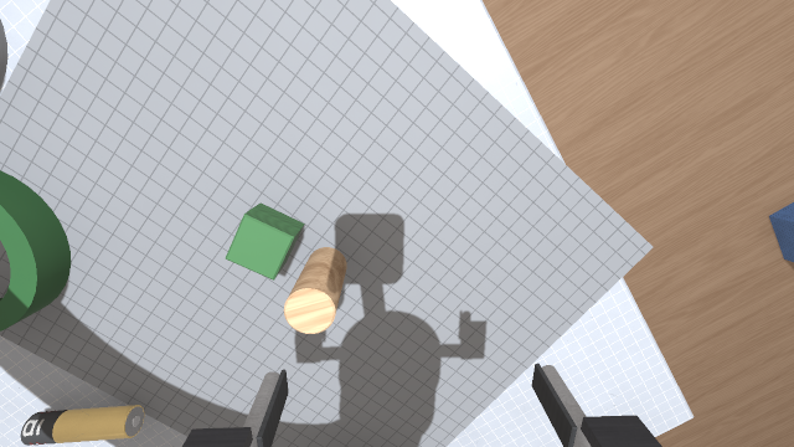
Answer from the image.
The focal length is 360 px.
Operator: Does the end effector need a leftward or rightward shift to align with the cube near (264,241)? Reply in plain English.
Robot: I'd say left.
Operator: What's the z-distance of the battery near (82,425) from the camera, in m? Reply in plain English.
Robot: I'd say 0.247 metres.
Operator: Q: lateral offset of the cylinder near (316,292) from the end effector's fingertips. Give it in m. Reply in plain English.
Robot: Roughly 0.043 metres to the left for the cylinder near (316,292).
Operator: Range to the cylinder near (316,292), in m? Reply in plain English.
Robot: Close to 0.178 metres.
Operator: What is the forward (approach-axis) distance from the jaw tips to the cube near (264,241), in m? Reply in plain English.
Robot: Around 0.088 metres to go.
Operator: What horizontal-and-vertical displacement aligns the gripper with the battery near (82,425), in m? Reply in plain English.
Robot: Shift 0.219 metres to the left and 0.116 metres down.
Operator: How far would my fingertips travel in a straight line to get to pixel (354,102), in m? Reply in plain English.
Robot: Approximately 0.156 metres.
